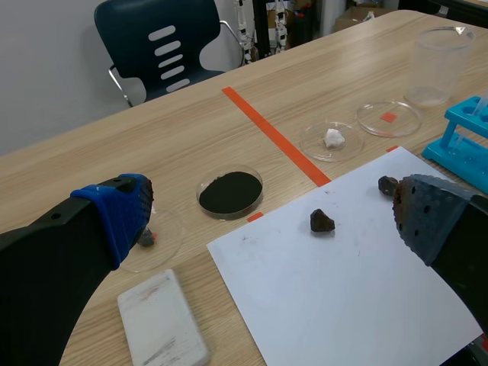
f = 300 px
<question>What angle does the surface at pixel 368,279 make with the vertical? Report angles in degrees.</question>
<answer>89 deg</answer>
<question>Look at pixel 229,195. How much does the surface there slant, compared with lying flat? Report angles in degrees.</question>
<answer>3 deg</answer>
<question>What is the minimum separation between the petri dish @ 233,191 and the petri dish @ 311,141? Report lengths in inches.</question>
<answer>3 inches</answer>
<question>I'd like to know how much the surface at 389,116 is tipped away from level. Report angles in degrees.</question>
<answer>0 deg</answer>
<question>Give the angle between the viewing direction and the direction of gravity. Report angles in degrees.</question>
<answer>45 deg</answer>
